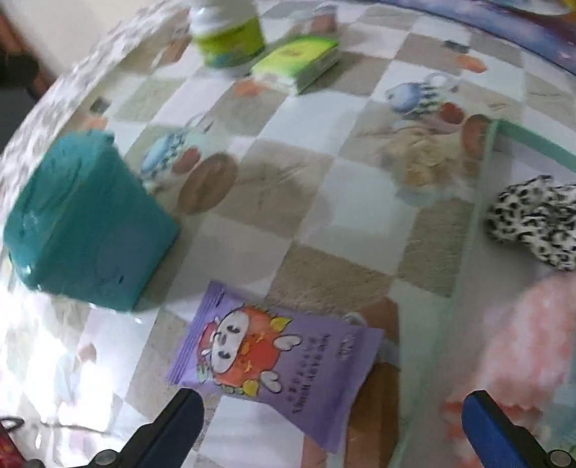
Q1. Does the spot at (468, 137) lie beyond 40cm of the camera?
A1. no

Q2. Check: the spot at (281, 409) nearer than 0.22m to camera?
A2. yes

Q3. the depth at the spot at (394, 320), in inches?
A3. approximately 6.0in

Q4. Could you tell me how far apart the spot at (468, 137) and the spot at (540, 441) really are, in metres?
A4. approximately 0.200m

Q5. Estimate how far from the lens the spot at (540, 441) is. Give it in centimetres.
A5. approximately 8.0cm

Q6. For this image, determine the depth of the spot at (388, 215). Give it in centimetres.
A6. approximately 17.8cm

